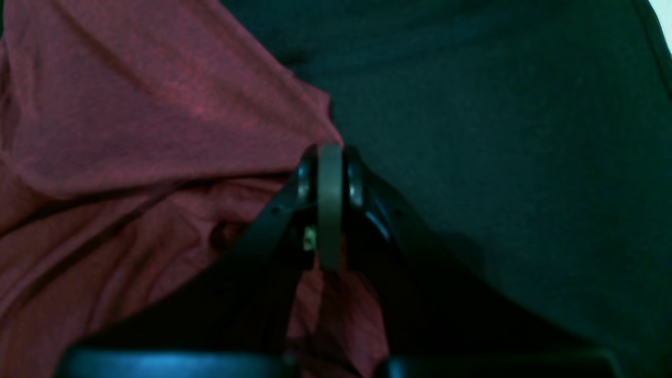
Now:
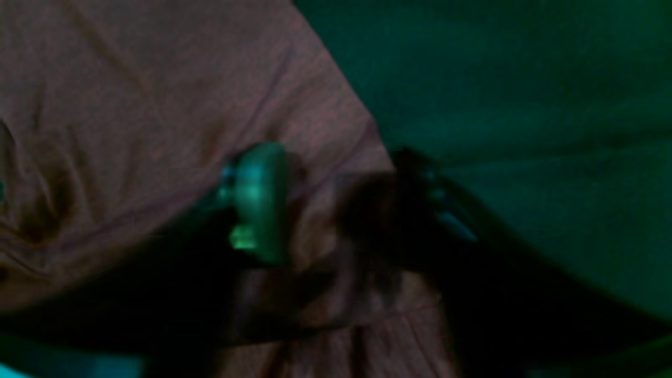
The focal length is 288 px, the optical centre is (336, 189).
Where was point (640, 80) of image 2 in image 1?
out of view
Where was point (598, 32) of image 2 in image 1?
out of view
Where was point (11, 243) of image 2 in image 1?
out of view
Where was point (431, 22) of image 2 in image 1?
out of view
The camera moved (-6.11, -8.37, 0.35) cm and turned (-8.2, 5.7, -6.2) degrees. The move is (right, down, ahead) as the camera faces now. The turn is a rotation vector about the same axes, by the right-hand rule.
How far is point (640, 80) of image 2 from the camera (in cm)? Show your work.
Same point in image 1: out of view, so can't triangulate
Depth by eye ≈ 13.0 cm
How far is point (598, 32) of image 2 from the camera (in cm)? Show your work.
Same point in image 1: out of view, so can't triangulate
Depth by eye ≈ 12.8 cm
